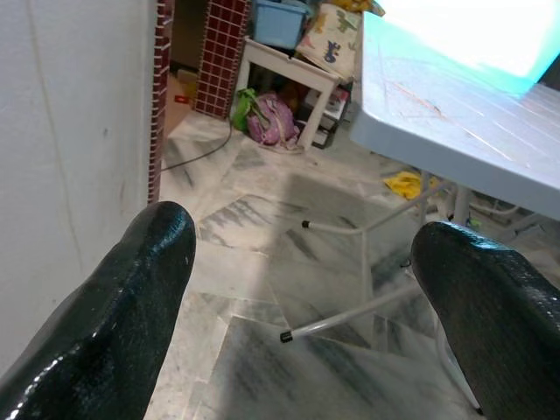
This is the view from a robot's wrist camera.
[request] Point x=435, y=246 is how far from the camera?
[reply] ~0.094 metres
[request] Which is nearer to us in this shot, point x=522, y=85 or point x=153, y=216?
[reply] point x=153, y=216
[request] Point x=159, y=161 — depth?
[reply] ~0.929 metres
[request] What distance is point x=443, y=305 from the camera at?
[reply] ~0.090 metres
[request] What's the camera's distance to point x=307, y=384?
[reply] ~0.902 metres
[request] depth of point x=297, y=345
[reply] ~0.971 metres
[request] I'm wondering how far point x=307, y=384 is from point x=443, y=305.
[reply] ~0.912 metres
[request] Straight-line distance, point x=297, y=345 to point x=522, y=85?
[reply] ~0.877 metres
